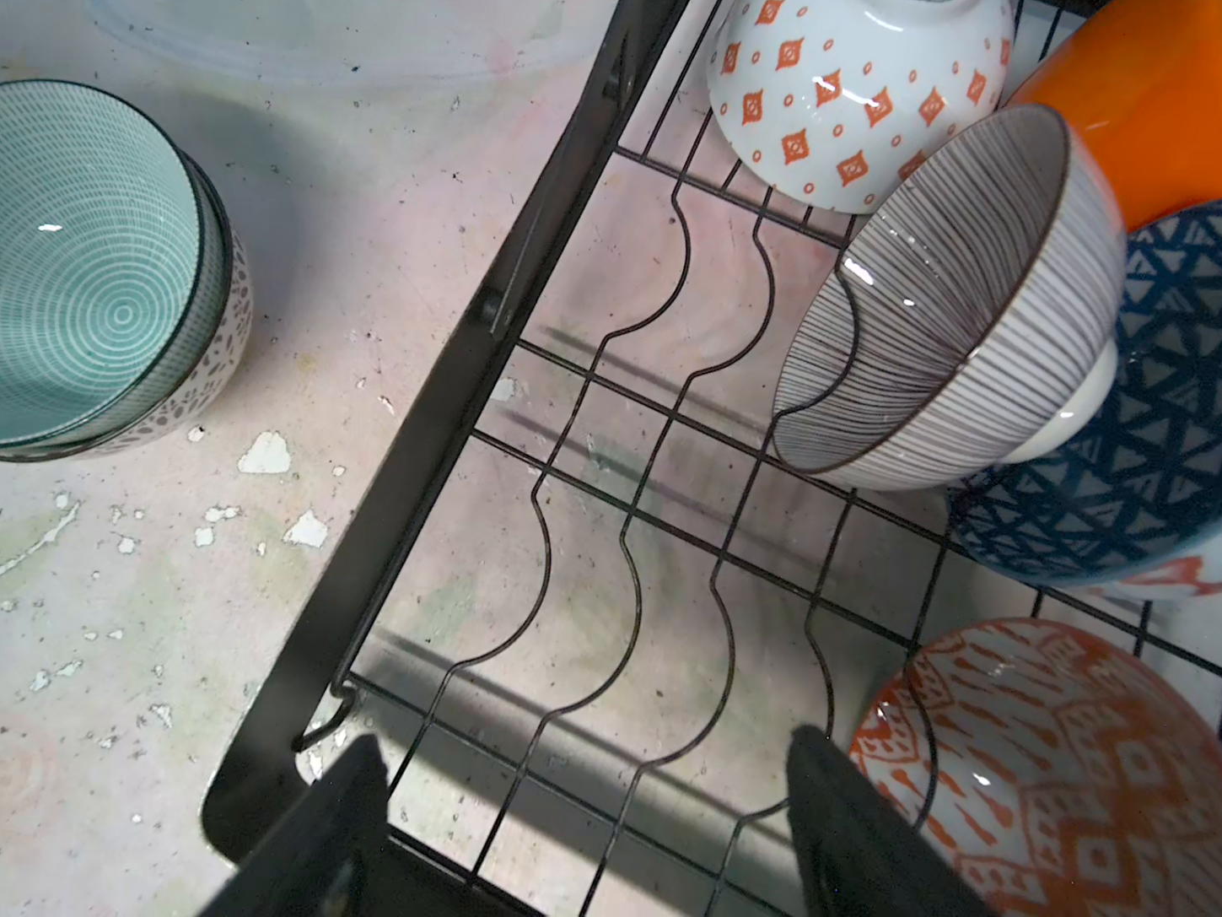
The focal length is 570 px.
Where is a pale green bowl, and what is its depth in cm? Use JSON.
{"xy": [18, 272], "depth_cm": 20.8}
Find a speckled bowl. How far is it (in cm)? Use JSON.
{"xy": [204, 378], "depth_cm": 19.4}
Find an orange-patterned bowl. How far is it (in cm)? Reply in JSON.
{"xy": [1070, 780], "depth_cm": 17.4}
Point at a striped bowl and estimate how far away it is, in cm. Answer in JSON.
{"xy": [956, 299], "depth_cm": 19.9}
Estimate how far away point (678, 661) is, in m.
0.219
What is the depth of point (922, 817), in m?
0.184
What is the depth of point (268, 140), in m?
0.270
